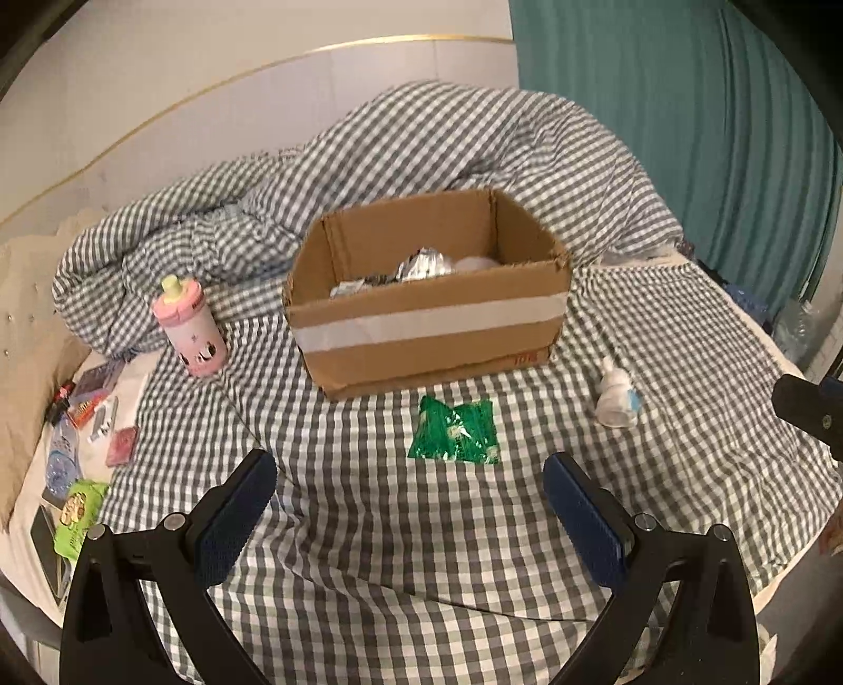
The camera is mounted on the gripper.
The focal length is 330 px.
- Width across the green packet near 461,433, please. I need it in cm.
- 5.3 cm
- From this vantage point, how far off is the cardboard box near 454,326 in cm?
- 29.4 cm
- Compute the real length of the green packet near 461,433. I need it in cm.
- 7.7 cm
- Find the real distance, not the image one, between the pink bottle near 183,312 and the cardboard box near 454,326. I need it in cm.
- 35.2 cm
